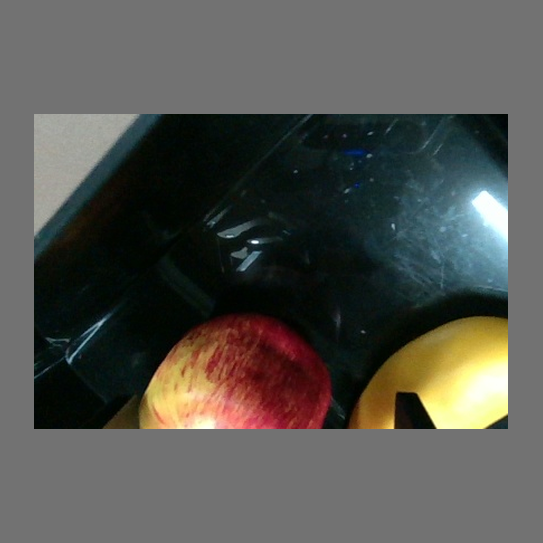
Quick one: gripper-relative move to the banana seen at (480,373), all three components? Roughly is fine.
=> 74 mm right; 23 mm up; 13 mm back
